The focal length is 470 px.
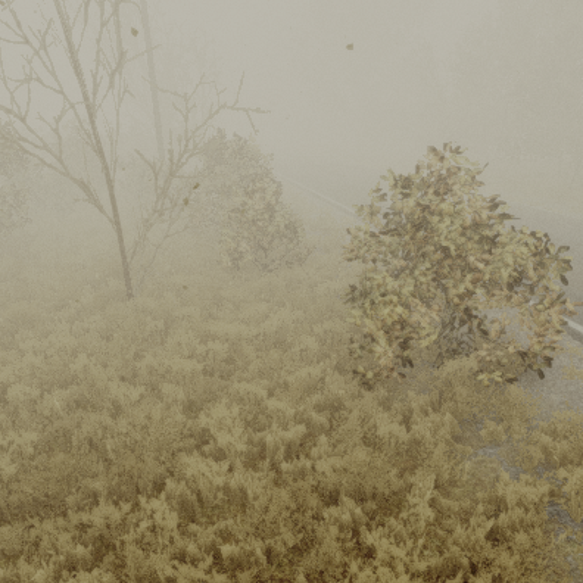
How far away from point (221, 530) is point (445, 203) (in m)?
4.87

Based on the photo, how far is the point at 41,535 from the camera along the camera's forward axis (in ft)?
13.6

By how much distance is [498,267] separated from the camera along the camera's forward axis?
6532 millimetres

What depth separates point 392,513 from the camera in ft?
16.8

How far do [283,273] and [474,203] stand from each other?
19.3ft

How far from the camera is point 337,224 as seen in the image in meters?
18.4

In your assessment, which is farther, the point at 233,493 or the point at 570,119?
the point at 570,119

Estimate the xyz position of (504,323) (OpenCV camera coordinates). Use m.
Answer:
(3.13, 0.52, 7.33)

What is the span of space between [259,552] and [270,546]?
0.24 meters

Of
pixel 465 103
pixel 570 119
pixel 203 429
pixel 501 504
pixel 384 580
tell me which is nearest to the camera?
pixel 384 580

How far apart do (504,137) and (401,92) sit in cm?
2412

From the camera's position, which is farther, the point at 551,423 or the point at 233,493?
the point at 551,423

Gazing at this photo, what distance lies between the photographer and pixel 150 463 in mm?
5268

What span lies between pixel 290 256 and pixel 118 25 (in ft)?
22.1

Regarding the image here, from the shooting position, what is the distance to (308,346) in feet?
26.8

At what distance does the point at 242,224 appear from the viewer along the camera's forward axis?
483 inches

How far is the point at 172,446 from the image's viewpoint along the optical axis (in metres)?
5.72

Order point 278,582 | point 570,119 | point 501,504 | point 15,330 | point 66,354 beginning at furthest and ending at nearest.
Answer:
point 570,119, point 15,330, point 66,354, point 501,504, point 278,582

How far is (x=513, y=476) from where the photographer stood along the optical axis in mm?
5066

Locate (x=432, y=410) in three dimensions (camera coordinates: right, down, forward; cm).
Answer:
(190, 165, 649)
